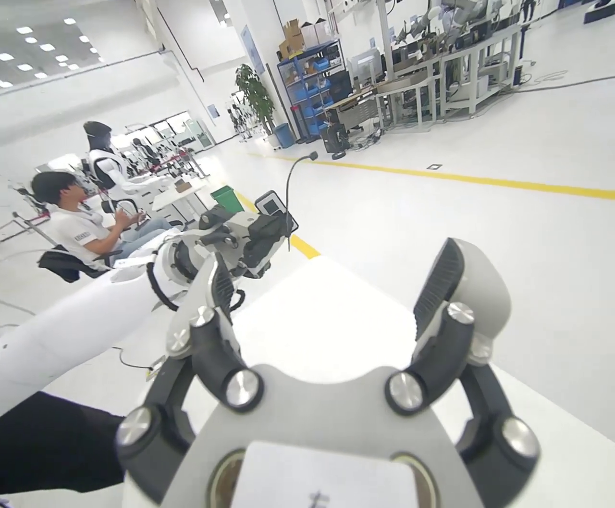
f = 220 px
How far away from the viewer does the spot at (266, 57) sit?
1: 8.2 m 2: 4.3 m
2
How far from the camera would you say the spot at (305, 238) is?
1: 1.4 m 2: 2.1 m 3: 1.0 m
2
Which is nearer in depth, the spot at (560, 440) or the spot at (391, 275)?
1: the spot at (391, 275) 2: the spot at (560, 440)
2
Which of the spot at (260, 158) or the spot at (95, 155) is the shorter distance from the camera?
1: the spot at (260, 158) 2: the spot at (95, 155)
2
